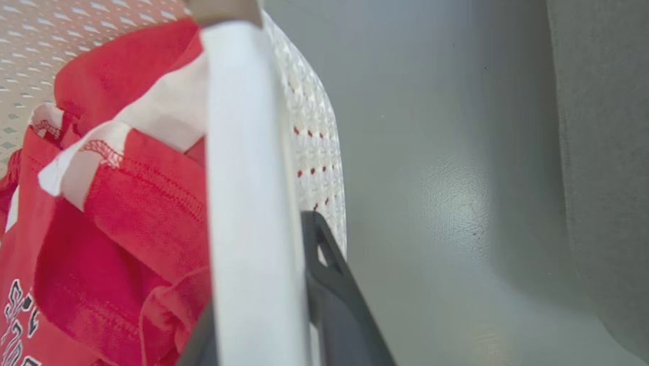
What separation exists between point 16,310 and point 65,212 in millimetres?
61

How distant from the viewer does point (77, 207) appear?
126 millimetres

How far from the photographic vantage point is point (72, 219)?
129 millimetres

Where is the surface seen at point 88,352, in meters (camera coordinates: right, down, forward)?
(-0.096, 0.070, 0.128)

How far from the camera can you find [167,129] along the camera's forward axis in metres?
0.13

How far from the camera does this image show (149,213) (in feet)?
0.41

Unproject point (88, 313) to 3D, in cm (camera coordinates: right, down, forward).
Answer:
(-9.5, 5.3, 12.8)

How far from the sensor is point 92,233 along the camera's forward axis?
0.438 ft

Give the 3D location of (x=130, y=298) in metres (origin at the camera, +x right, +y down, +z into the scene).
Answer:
(-0.081, 0.049, 0.135)

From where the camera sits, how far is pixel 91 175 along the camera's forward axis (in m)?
0.12

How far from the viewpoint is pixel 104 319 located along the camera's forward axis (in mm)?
129

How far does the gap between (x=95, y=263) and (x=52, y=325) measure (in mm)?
30

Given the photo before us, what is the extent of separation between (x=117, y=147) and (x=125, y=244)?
0.04 m

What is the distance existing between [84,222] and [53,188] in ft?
0.06

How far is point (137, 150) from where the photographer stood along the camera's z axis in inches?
4.91

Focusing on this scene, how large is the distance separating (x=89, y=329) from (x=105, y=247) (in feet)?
0.11

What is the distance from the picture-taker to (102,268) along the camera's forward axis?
0.14 m
